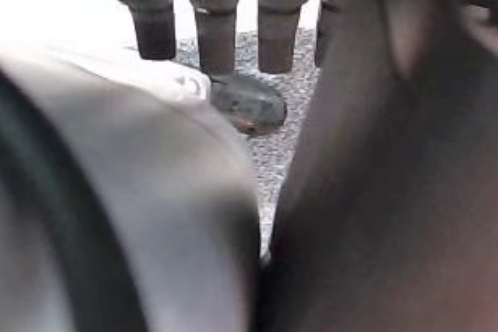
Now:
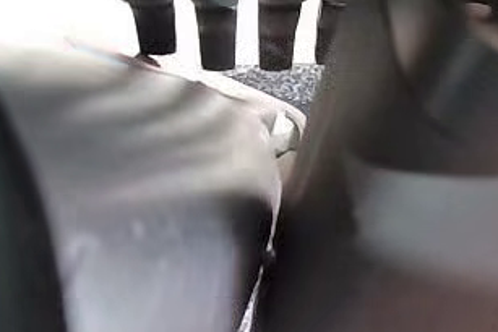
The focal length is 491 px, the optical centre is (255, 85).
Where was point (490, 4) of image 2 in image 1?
on the gripper
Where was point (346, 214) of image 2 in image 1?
on the gripper
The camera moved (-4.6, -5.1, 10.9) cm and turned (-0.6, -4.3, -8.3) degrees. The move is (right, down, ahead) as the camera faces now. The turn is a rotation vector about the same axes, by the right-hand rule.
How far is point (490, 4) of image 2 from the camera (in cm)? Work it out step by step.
Same point in image 1: it moves with the camera, so can't triangulate
Depth ≈ 6.1 cm
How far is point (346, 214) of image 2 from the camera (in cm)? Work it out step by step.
Same point in image 1: it moves with the camera, so can't triangulate
Depth ≈ 8.3 cm
